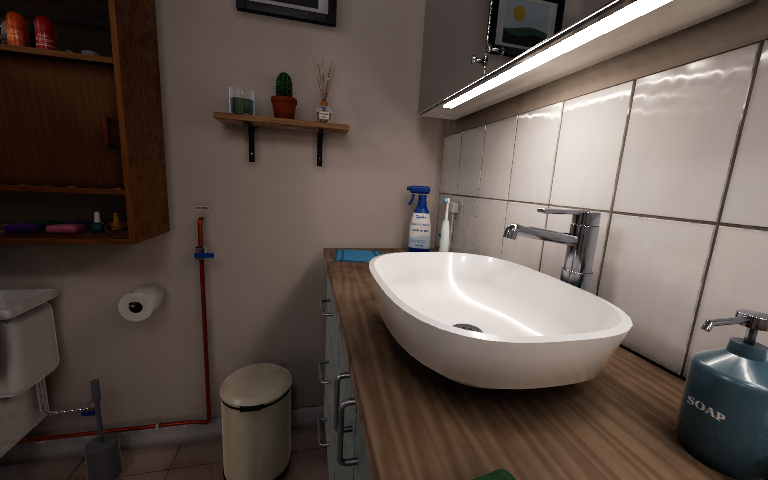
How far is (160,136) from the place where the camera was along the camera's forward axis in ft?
3.595

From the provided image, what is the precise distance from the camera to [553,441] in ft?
1.149

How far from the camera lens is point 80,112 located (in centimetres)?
87.4

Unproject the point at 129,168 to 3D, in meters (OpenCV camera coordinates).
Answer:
(-0.726, -0.204, 0.907)

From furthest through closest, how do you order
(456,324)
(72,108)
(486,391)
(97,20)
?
(97,20) → (72,108) → (456,324) → (486,391)

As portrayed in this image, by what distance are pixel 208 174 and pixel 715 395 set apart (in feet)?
4.488

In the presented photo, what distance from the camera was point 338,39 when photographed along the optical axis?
119.8cm

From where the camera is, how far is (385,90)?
1.271 meters

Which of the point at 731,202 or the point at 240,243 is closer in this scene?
the point at 731,202

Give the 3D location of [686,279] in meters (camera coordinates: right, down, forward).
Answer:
(0.459, 0.060, 0.482)

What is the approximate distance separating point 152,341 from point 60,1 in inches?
44.05

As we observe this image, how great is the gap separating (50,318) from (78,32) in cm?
96.1

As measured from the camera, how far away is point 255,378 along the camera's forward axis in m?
1.165

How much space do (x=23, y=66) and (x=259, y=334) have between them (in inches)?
42.27

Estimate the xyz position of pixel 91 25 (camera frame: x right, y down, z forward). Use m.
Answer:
(-0.942, -0.691, 1.023)

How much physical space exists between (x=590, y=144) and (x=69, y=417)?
6.369 ft

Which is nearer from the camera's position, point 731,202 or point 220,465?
point 731,202

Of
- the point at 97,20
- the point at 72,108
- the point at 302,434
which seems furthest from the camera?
the point at 302,434

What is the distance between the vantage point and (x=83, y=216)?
1114mm

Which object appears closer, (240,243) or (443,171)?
(240,243)

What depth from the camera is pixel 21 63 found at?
2.712ft

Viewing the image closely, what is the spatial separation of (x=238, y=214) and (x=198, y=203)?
5.62 inches

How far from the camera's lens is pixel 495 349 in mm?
334
